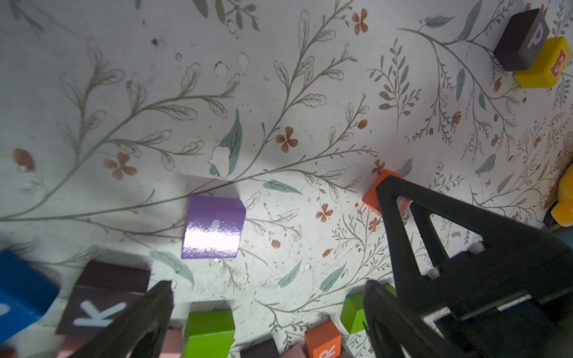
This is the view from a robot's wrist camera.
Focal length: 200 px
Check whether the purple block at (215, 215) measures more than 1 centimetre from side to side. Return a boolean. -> true
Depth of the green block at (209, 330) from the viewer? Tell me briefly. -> Looks like 12.7 centimetres.
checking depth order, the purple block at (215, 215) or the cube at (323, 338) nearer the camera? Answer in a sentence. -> I'd say the purple block.
